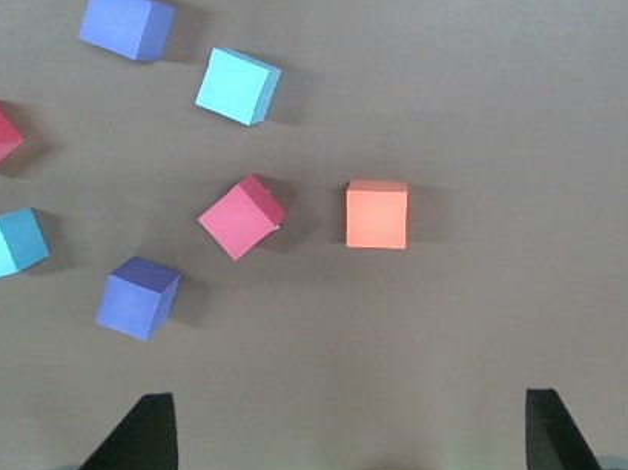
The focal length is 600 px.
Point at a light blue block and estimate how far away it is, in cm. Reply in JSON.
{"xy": [238, 86], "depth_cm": 58.4}
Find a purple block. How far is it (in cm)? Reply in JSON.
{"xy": [138, 294], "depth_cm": 63.3}
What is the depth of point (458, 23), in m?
0.624
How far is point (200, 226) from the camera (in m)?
0.678
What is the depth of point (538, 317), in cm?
68.8
